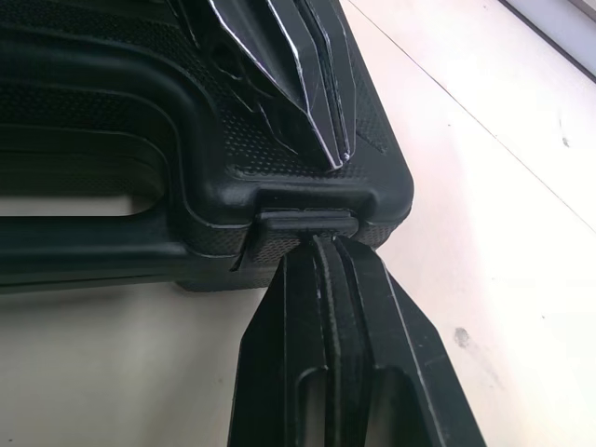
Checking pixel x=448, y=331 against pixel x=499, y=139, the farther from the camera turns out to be pixel x=499, y=139.
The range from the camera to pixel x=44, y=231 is 7.6 cm.
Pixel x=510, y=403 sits 14.7 cm from the camera.
